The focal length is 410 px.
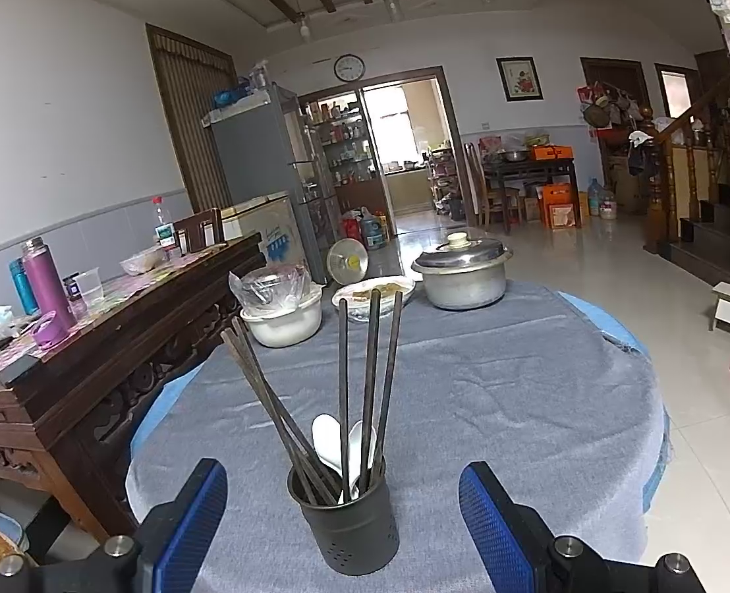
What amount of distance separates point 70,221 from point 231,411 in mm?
1644

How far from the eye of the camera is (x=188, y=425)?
0.60 meters

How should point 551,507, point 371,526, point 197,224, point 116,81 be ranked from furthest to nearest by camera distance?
point 116,81 → point 197,224 → point 551,507 → point 371,526

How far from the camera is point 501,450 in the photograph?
41.6 centimetres

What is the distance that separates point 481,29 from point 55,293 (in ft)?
17.00

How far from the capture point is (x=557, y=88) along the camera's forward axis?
417.3cm

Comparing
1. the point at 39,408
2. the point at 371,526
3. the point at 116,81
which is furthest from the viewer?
the point at 116,81

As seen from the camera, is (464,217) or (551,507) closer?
(551,507)

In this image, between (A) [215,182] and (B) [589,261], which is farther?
(A) [215,182]

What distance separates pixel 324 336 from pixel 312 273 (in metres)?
2.46

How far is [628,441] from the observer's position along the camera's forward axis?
0.37 metres

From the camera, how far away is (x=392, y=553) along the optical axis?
30.7 centimetres

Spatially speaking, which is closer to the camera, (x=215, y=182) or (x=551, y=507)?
(x=551, y=507)

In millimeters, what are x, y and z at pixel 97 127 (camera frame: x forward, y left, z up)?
(1813, 1485, 1041)

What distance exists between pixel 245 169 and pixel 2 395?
10.104ft

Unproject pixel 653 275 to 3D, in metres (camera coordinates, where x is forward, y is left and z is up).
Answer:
(2.321, -2.024, 0.227)

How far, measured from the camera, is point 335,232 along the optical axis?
4.11 meters

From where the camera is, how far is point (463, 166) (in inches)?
186.36

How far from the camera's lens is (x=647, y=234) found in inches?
112.43

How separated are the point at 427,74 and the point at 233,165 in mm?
2717

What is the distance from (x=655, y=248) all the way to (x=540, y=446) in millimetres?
3299

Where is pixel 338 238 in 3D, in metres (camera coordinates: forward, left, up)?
(4.215, 0.266, 0.605)

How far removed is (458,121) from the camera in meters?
4.54
